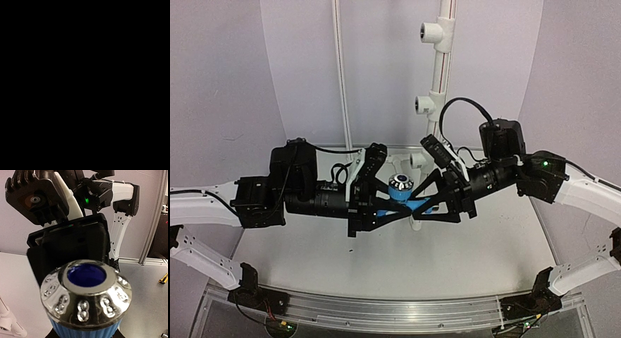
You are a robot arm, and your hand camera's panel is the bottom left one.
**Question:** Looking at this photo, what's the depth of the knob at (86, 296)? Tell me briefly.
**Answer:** Depth: 5.4 cm.

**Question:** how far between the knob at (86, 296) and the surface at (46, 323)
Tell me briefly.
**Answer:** About 44.2 cm apart.

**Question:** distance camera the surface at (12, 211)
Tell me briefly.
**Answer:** About 61.4 cm from the camera.

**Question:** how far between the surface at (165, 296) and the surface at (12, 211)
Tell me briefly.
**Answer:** About 99.7 cm apart.

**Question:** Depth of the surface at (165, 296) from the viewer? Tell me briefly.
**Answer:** 49.4 cm from the camera.

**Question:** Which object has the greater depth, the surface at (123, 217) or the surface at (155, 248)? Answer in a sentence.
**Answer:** I think the surface at (155, 248).

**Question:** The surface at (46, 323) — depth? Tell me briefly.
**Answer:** About 39.1 cm.

